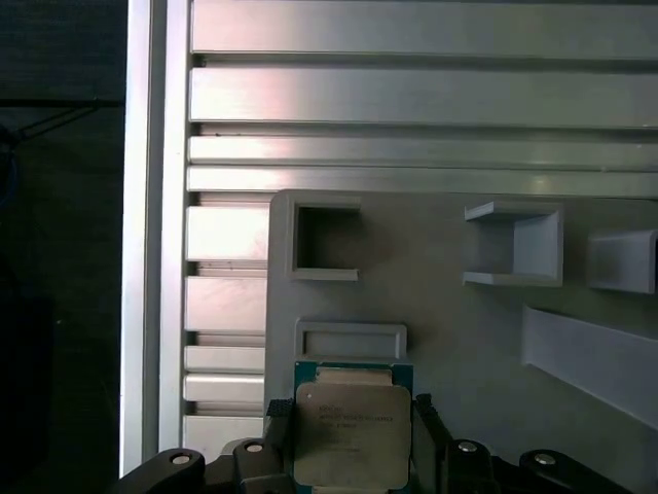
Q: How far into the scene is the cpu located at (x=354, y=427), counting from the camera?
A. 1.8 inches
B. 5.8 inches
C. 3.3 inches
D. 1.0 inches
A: B.
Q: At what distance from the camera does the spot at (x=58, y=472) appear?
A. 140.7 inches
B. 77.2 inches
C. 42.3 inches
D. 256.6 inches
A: C.
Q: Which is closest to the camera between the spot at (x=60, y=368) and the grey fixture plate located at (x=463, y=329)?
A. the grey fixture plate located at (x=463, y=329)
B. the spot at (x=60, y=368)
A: A.
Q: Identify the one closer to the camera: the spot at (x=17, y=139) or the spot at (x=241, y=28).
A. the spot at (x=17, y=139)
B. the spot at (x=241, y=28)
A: B.
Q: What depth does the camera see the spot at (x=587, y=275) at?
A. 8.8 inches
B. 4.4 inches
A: A.
